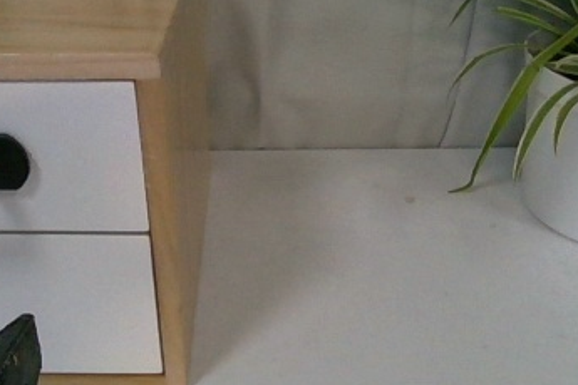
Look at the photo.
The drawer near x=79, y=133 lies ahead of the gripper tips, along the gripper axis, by 19.7 cm.
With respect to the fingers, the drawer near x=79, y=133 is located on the left.
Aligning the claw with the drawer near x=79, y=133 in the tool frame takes 8.4 cm left and 6.3 cm down.
